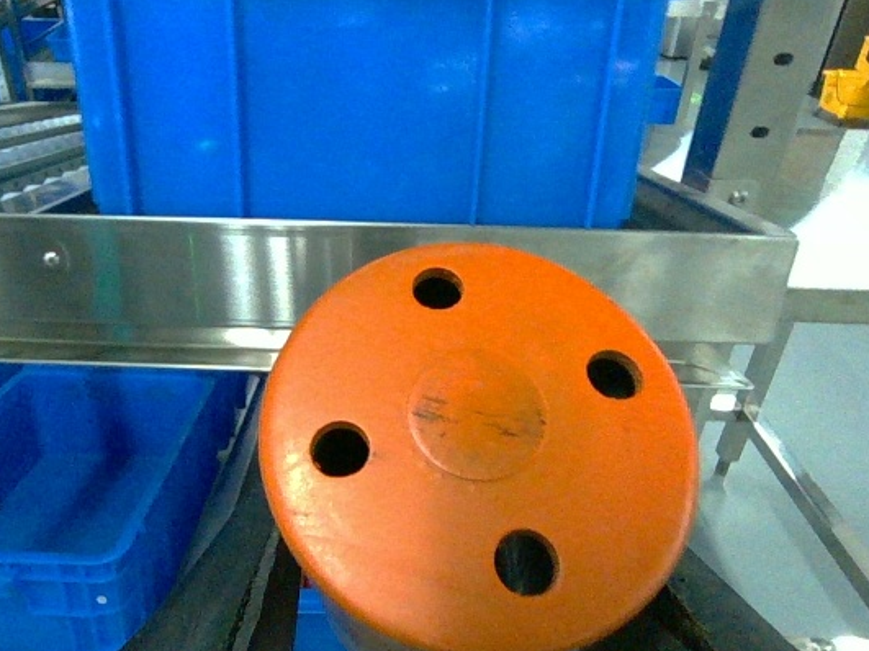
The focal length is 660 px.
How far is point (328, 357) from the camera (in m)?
0.068
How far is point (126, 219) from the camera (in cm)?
36.8
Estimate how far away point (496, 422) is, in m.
0.064
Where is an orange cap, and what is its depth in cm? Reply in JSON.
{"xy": [481, 448], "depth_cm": 6.4}
